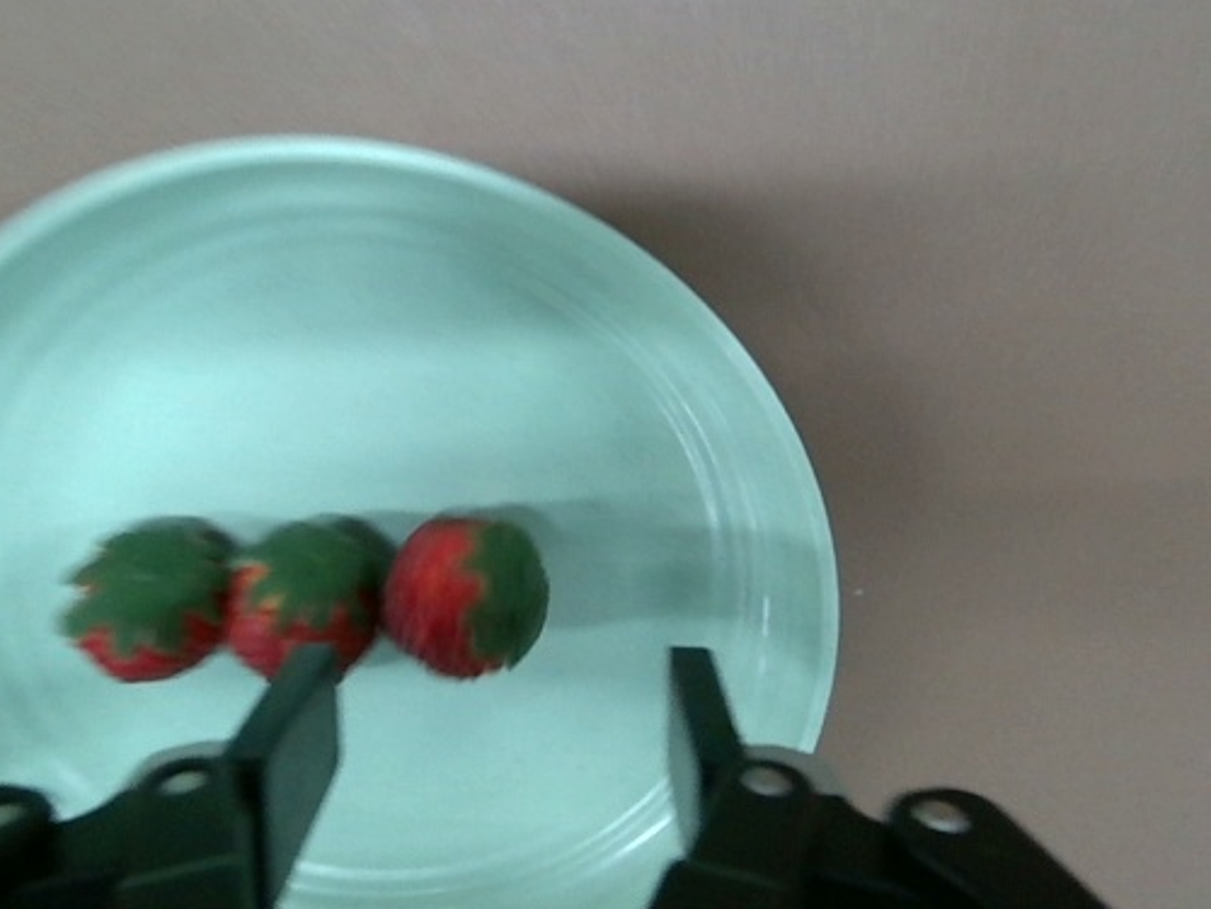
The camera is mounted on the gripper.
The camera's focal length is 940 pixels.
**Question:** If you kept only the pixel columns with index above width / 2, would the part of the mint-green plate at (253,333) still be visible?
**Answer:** No

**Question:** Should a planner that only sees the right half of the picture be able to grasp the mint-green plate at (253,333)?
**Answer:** No

